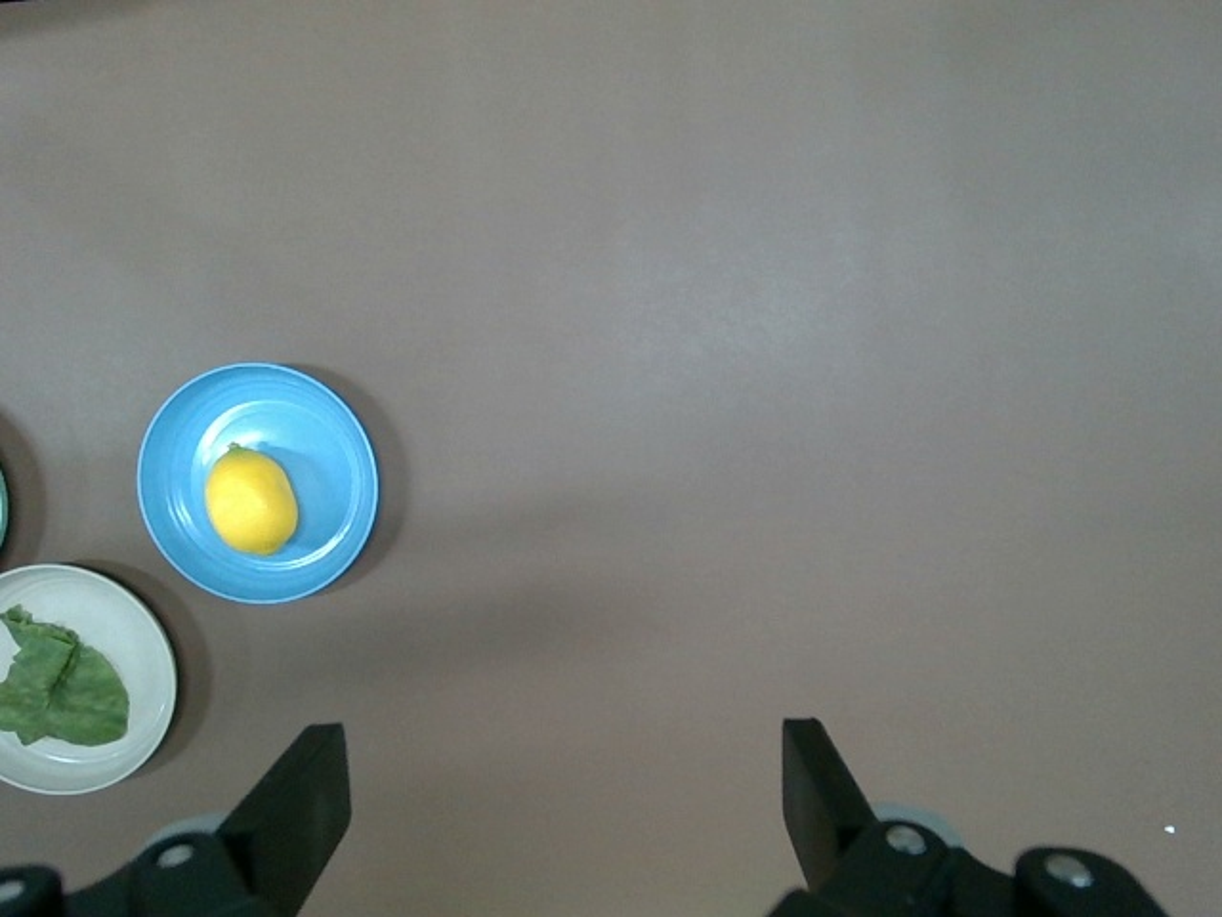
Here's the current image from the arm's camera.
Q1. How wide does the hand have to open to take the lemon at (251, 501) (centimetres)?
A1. 8.0 centimetres

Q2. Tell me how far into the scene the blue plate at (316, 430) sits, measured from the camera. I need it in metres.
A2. That's 0.612 metres.

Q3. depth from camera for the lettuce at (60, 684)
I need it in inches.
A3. The camera is 24.7 inches from the lettuce at (60, 684).

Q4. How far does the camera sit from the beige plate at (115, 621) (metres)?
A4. 0.625 metres.

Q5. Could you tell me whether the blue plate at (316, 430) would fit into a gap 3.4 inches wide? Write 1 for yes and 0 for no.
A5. 0

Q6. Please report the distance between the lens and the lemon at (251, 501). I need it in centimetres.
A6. Roughly 56.4 centimetres from the viewpoint.

